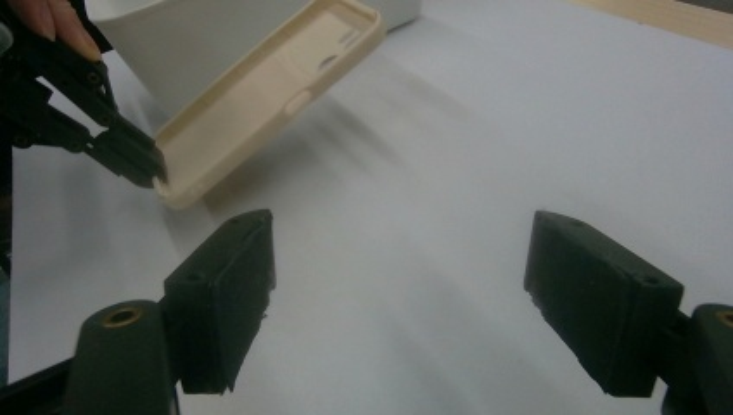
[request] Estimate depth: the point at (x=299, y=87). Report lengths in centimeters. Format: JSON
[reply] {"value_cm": 23.6}
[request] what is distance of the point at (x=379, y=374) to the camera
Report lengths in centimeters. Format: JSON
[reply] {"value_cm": 17.2}
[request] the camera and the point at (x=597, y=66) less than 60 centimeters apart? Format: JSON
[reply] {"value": true}
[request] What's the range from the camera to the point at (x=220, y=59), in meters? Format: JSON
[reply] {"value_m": 0.300}
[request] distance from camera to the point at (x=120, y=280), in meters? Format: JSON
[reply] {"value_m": 0.228}
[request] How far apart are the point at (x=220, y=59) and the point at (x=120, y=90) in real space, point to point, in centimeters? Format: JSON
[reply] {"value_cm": 15.1}
